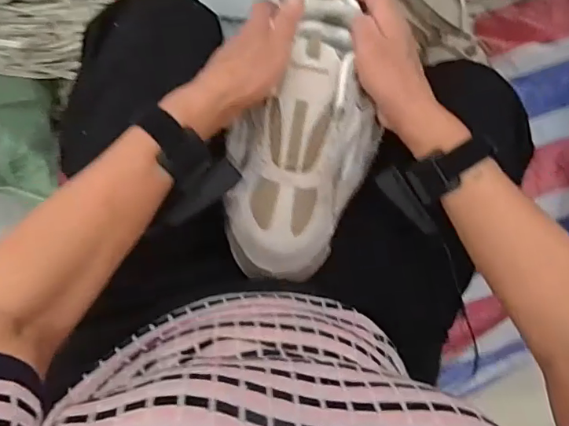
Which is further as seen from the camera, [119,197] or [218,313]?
[218,313]

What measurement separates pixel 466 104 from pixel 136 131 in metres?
0.332

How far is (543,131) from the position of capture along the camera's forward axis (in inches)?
30.57

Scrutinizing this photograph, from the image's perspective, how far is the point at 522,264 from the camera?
1.174 ft

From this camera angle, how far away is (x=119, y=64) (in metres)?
0.434

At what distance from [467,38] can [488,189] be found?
1.108ft

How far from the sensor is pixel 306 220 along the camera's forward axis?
0.434 meters

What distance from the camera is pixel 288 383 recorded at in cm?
26.3

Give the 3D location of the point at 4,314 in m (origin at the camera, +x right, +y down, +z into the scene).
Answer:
(-0.161, 0.058, 0.281)

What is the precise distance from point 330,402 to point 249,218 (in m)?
0.209

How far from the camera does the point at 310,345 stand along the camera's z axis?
1.160 ft

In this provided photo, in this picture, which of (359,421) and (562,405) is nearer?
(359,421)

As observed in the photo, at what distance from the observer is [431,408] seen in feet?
0.843

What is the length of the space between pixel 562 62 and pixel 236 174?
61.9 cm

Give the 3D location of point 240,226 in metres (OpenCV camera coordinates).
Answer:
(-0.040, 0.012, 0.443)

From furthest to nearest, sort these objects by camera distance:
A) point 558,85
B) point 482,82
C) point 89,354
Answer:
1. point 558,85
2. point 482,82
3. point 89,354

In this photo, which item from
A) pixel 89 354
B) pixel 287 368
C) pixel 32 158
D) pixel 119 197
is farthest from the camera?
pixel 32 158

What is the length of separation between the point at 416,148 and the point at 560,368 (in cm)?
18.6

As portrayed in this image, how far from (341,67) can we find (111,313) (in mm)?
303

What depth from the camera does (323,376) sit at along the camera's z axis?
0.916ft

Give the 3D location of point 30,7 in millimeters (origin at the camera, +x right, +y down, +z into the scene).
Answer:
(-375, -303, 696)

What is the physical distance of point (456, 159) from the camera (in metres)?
0.377
